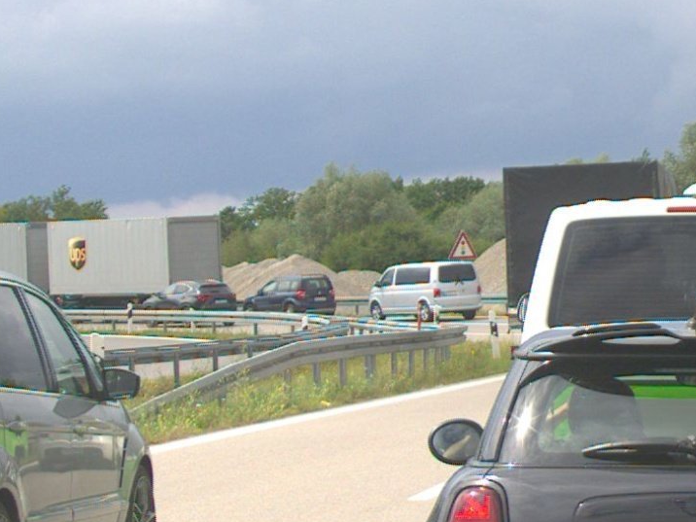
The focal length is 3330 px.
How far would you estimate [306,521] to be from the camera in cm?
2146

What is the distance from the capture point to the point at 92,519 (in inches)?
583

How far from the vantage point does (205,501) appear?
23675 millimetres

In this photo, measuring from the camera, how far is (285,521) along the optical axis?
70.5 feet

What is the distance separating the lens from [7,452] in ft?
43.8
